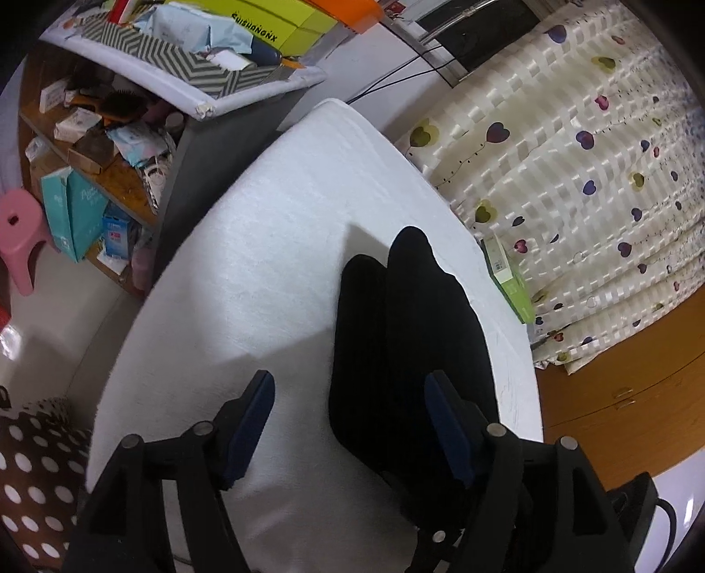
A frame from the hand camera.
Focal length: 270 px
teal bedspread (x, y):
No teal bedspread in this image.
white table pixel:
column 265, row 247
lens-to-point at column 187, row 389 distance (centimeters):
10.2
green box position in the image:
column 507, row 278
